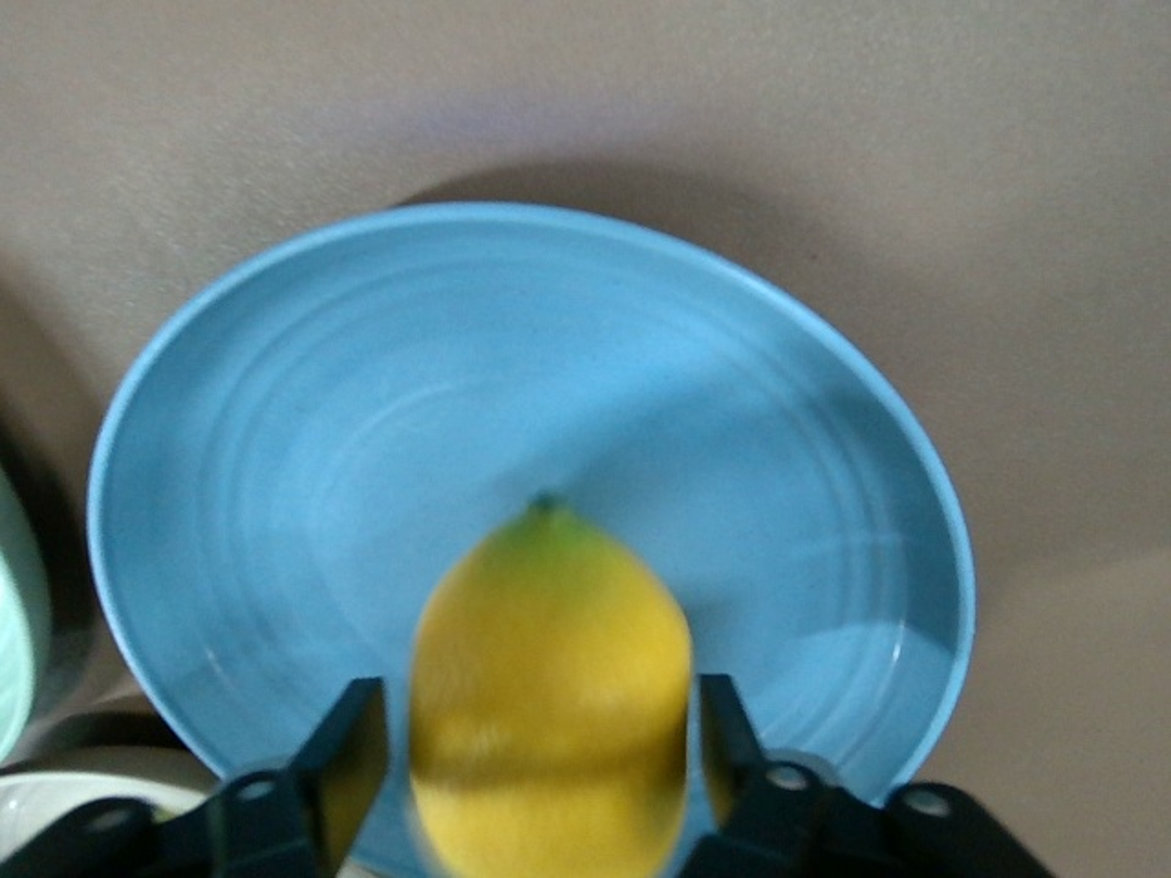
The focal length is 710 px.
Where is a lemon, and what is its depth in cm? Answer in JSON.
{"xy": [549, 694], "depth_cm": 13.3}
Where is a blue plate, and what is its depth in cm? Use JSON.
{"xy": [277, 458], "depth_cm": 16.8}
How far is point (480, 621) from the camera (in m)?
0.143
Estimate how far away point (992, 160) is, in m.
0.133
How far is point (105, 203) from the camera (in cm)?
15.7
